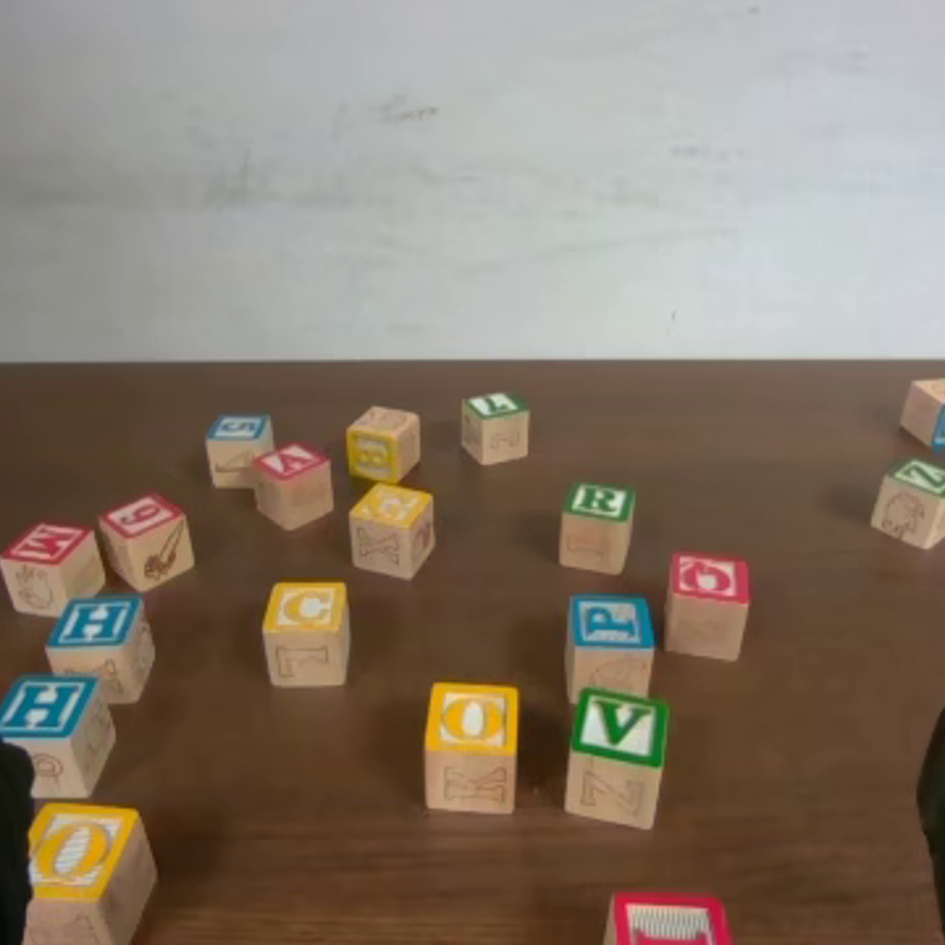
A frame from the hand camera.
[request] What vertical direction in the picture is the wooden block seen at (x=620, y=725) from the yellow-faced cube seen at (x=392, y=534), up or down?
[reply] down
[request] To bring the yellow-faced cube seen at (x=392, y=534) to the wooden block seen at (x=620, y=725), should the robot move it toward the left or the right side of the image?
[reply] right
